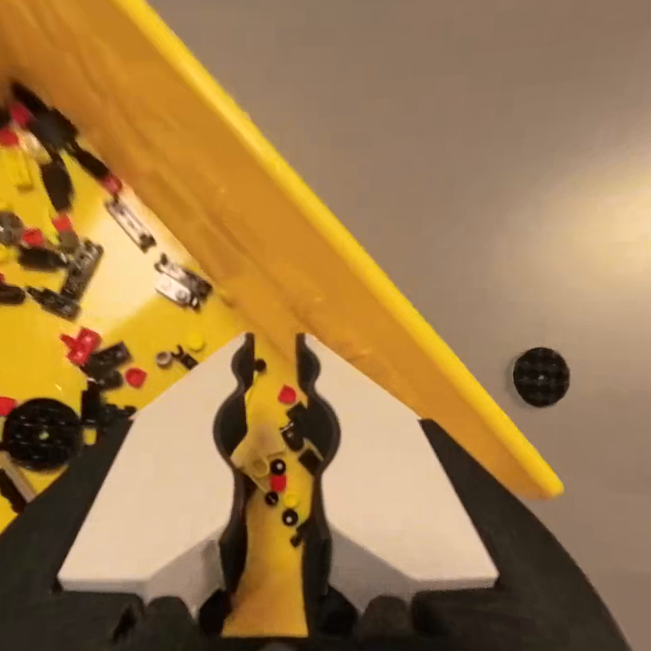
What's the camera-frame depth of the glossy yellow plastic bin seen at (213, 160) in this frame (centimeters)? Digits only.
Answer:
13.5
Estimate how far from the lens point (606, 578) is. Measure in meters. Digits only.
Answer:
0.235
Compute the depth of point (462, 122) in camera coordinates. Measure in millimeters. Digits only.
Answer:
266
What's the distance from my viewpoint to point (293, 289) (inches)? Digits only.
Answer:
6.0
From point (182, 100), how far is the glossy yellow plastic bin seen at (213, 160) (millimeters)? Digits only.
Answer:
17
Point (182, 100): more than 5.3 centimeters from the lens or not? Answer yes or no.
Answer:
Yes.
